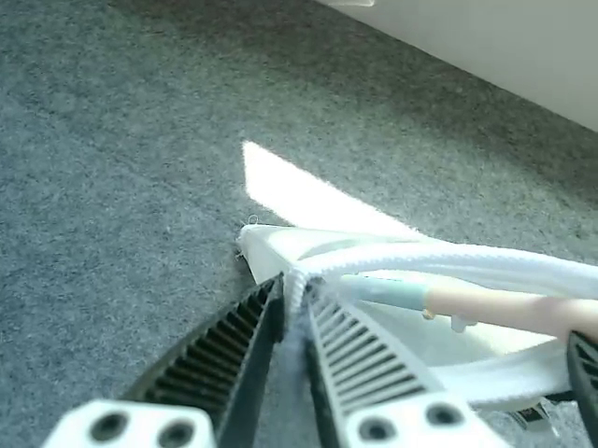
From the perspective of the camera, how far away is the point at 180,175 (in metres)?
0.337

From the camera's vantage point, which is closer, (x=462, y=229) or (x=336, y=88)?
(x=462, y=229)

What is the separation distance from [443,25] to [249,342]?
43.4 centimetres

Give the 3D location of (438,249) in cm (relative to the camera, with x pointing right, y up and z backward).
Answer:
(4.1, -0.8, -12.5)

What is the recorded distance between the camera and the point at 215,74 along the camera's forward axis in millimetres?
401

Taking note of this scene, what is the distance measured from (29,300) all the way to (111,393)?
8.3 cm

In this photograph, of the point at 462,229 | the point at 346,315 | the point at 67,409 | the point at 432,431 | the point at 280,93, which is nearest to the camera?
the point at 432,431

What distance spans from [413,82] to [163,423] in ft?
1.398

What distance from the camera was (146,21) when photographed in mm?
426

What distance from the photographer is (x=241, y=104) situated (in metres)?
0.386

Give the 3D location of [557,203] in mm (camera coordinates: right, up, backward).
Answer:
(231, 18, -377)

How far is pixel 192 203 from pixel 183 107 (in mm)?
101

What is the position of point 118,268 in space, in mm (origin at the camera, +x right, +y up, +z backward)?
(-123, -31, -291)

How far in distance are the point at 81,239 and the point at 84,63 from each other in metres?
0.184

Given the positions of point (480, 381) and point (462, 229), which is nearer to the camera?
point (480, 381)

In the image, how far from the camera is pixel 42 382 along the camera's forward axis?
249 millimetres

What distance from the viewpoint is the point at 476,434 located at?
6.8 centimetres

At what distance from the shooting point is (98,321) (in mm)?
271

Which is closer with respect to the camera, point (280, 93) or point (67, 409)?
point (67, 409)

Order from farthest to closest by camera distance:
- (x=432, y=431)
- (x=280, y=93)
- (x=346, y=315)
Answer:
(x=280, y=93), (x=346, y=315), (x=432, y=431)

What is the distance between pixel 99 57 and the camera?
39.1 cm

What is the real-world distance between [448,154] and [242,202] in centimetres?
19.7

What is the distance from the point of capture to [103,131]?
349 mm
